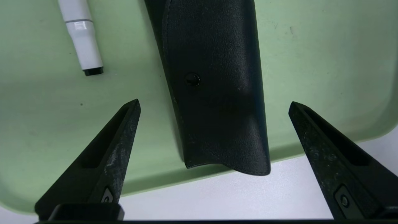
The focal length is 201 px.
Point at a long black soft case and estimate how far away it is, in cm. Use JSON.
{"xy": [214, 86], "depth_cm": 13.7}
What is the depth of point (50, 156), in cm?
17.1
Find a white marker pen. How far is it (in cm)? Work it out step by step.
Location: (82, 40)
Edge pixels: (71, 39), (94, 32)
Size in pixels = √((94 - 71)² + (39 - 32)²) = 24 px
True size ≈ 1.6 cm
Depth = focal length · true size / size in pixels = 201 · 1.6 / 24 = 13.4 cm
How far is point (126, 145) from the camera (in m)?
0.097
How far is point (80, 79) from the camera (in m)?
0.156
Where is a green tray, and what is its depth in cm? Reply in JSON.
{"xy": [326, 62], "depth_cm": 18.0}
